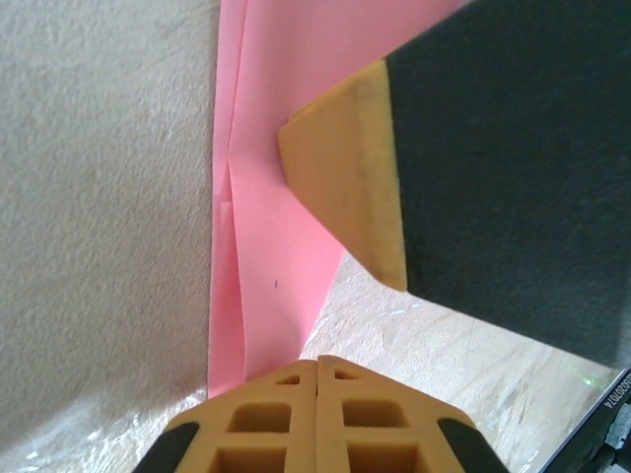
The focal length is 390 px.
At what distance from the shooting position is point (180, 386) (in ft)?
0.30

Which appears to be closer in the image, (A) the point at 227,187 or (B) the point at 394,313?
(A) the point at 227,187

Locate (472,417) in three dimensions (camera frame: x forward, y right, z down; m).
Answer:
(0.184, 0.078, 0.089)

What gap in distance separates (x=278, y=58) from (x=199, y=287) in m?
0.05

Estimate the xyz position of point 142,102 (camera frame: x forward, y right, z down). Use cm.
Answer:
(7.0, -3.1, -2.4)

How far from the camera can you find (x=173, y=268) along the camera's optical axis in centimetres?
8.2

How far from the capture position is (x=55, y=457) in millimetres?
81

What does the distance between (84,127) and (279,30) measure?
0.04m

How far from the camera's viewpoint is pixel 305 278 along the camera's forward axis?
0.09m

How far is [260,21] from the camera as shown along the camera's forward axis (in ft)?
0.25

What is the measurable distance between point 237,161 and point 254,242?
18mm

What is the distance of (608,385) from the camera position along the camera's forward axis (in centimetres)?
30.3

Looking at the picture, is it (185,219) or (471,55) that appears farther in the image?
(185,219)

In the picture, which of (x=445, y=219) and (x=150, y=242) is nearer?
(x=445, y=219)

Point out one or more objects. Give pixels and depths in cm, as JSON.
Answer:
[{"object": "paper", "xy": [267, 197], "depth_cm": 8.6}]

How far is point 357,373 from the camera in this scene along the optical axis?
0.265 feet

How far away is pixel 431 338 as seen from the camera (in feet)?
0.47
